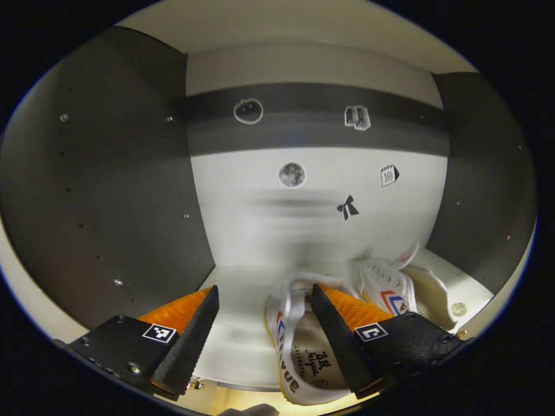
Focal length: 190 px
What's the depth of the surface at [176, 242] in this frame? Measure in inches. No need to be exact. 8 inches
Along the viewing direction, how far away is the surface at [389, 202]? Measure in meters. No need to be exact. 0.29 meters
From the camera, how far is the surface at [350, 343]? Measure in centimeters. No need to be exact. 6 centimeters
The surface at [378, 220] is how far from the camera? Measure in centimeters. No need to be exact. 30 centimeters
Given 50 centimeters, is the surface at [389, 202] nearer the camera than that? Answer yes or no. Yes
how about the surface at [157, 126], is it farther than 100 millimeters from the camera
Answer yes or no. Yes
